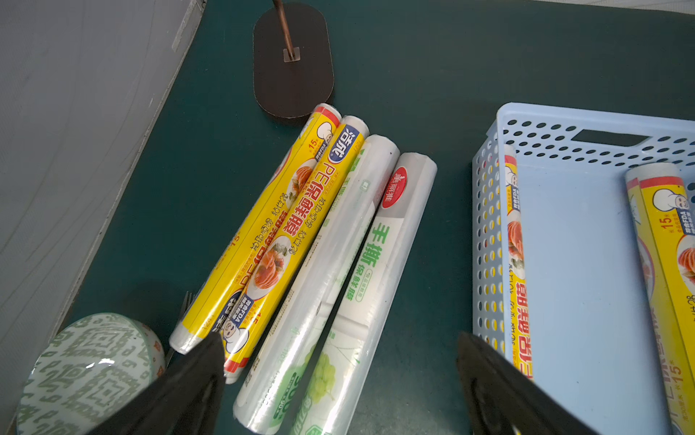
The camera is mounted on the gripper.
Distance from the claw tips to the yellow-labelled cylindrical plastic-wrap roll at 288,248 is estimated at 17.8 centimeters.
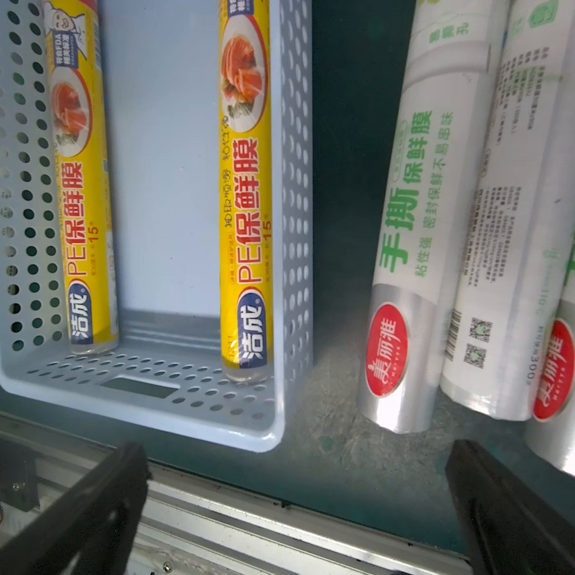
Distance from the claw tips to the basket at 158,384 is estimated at 17.6 centimeters.
